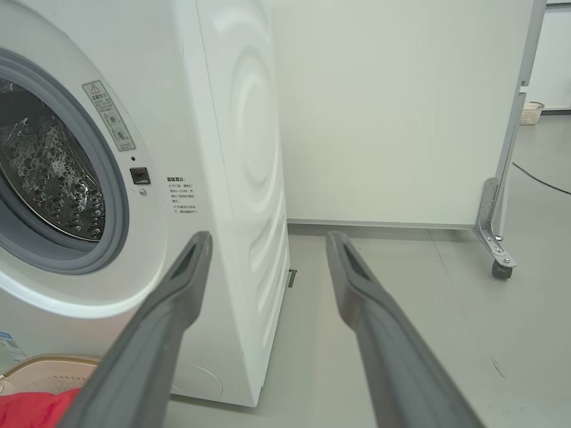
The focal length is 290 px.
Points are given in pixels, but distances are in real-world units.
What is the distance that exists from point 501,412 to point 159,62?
0.742 metres

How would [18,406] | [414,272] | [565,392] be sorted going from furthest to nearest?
1. [414,272]
2. [565,392]
3. [18,406]

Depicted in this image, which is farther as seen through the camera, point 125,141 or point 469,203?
point 469,203

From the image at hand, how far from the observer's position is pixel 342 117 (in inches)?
32.91

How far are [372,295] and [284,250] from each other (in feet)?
2.345

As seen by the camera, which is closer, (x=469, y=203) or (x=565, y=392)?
(x=565, y=392)

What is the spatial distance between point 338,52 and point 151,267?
687 millimetres

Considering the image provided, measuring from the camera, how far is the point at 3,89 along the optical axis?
412mm

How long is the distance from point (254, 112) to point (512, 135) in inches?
28.06

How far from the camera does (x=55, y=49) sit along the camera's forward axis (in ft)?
0.900

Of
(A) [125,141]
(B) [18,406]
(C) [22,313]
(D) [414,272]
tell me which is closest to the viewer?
(A) [125,141]

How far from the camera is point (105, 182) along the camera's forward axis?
13.41 inches

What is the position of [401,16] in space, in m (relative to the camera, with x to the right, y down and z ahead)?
(0.271, -0.462, 0.698)

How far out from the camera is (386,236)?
106.1 centimetres

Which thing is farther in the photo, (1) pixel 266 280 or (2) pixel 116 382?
(1) pixel 266 280

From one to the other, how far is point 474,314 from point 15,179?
1.022 meters

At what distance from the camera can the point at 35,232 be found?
1.588ft

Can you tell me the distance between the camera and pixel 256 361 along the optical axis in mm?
515

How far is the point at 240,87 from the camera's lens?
402 mm

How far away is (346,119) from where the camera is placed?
837 millimetres

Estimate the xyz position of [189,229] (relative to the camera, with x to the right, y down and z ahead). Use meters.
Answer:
(-0.114, 0.019, 0.341)

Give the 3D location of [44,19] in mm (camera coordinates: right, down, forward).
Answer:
(-233, -190, 252)

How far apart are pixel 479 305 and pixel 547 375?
0.642 ft
